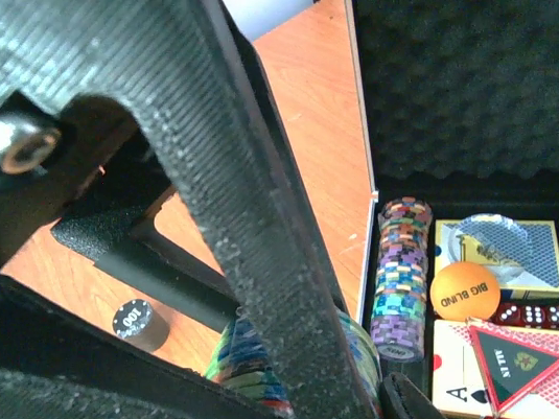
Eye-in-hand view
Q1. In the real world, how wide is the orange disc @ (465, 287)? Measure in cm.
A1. ~4.8 cm

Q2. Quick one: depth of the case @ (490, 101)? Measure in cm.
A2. ~28.0 cm

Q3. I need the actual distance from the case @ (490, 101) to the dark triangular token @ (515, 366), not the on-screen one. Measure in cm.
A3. ~18.0 cm

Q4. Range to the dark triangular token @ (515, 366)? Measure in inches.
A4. ~10.5 in

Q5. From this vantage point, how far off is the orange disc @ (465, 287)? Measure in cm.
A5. ~30.4 cm

